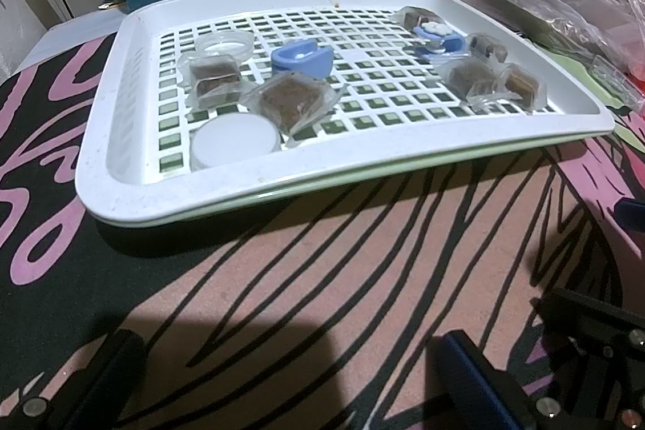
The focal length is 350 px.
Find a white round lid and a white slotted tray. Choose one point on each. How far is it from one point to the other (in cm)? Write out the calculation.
White round lid: pixel (236, 134), depth ≈ 13.8 cm
White slotted tray: pixel (107, 143), depth ≈ 11.9 cm
Difference in the image plane ≈ 4.8 cm
Depth difference = 13.8 − 11.9 = 1.9 cm
Total distance = √(difference in the image plane² + depth difference²) = √(4.8² + 1.9²) = 5.2 cm
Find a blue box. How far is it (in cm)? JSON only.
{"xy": [301, 58], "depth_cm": 16.8}
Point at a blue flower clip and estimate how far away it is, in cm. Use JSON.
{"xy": [438, 37], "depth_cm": 19.6}
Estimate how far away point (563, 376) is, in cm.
9.6
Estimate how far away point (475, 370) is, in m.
0.08
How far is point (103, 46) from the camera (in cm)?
25.1
